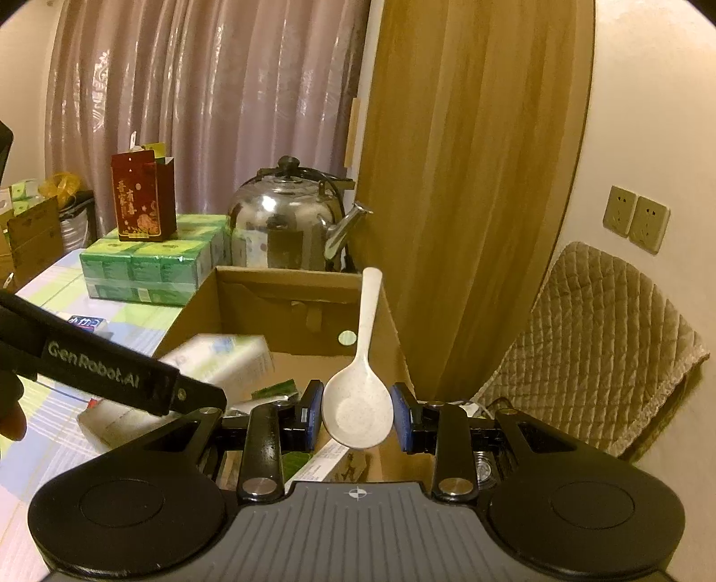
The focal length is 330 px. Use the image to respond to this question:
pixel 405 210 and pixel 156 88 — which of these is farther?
pixel 156 88

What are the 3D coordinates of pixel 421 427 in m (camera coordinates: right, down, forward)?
(0.021, 0.036, 0.092)

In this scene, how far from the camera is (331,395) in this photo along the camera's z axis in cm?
12.9

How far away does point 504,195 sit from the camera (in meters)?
0.633

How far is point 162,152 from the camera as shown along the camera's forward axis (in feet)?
1.554

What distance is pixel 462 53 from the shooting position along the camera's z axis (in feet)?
1.587

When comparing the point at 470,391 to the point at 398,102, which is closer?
the point at 398,102

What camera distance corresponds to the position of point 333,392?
0.130 meters

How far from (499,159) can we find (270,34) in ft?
3.902

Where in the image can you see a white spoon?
[358, 394]

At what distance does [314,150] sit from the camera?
1.316 metres

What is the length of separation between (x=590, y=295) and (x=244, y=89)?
1480 millimetres

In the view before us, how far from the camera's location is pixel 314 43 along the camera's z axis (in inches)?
42.23

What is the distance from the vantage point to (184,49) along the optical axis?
1003 mm

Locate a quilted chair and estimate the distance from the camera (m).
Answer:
[600,336], 0.458 m

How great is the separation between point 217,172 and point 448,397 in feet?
4.396

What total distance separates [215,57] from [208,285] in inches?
53.48

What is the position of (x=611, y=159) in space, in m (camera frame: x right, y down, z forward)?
(0.539, -0.306, 0.482)
